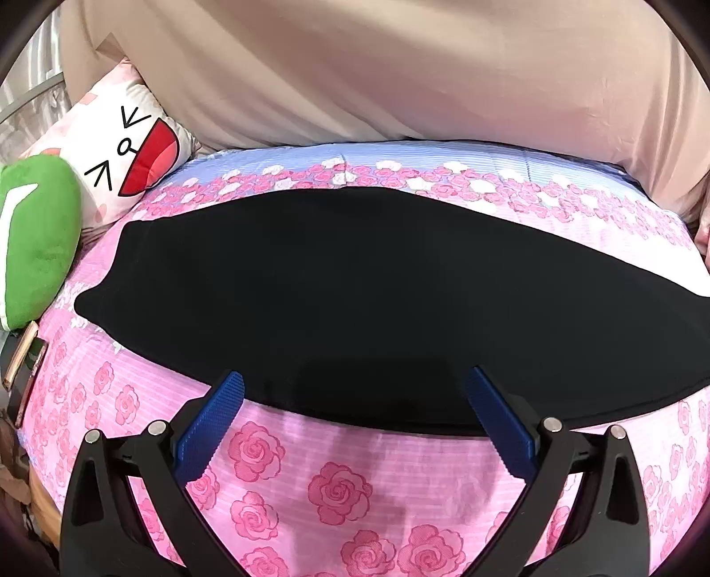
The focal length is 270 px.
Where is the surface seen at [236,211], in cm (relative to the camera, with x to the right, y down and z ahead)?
(-13.7, -9.0, 29.2)

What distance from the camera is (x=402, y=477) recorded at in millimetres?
132

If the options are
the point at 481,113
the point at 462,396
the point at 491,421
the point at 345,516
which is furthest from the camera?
the point at 481,113

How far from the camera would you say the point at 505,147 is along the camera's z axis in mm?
400

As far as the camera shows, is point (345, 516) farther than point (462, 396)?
No

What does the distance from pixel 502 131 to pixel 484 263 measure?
0.991ft

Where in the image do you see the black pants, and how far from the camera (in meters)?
(355, 288), 0.218 meters

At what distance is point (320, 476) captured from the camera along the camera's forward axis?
0.448ft

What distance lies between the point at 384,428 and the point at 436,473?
1.75 inches

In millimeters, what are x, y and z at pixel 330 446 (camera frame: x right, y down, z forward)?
(-14, 98, 150)

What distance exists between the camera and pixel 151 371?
0.625ft

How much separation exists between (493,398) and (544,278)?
7.08 inches

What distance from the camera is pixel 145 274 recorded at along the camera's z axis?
24.9 cm

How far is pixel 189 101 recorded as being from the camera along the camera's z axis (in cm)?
40.0

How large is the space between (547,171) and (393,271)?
1.257 ft

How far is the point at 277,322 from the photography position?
20.4 centimetres

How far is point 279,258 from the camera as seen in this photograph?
0.24 meters

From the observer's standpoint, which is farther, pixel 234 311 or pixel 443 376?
pixel 234 311

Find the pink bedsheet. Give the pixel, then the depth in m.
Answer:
(337, 488), 0.131 m
